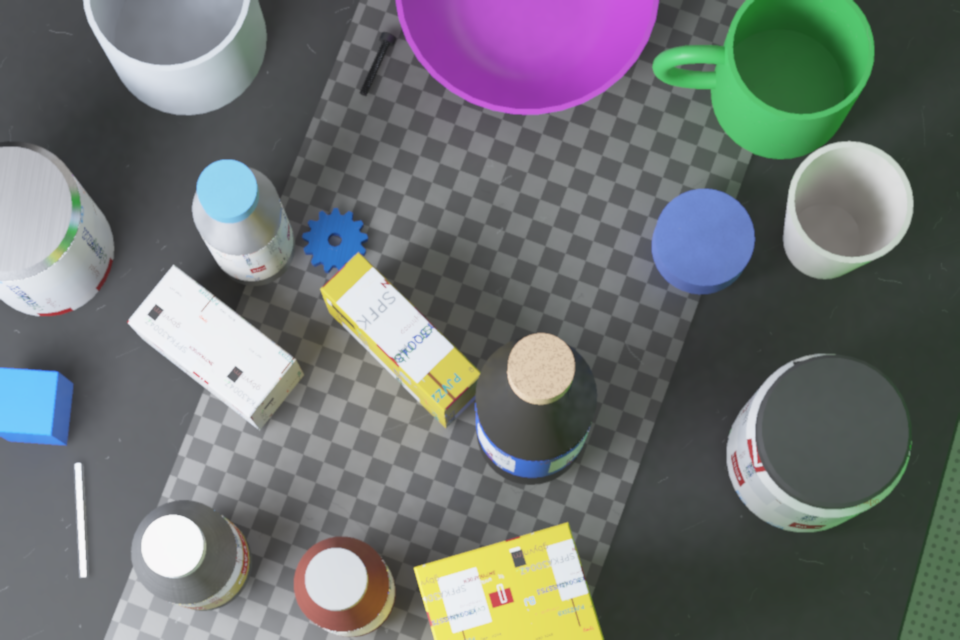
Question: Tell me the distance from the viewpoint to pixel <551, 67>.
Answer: around 1.24 m

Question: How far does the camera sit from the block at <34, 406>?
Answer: around 1.17 m

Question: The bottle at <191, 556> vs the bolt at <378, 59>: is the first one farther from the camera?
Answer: no

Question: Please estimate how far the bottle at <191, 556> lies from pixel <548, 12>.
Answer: around 0.39 m

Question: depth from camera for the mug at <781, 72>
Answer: around 1.24 m

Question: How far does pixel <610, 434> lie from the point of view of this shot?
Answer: around 1.21 m

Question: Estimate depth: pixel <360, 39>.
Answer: around 1.25 m

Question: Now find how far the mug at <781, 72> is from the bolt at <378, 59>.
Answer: around 0.23 m

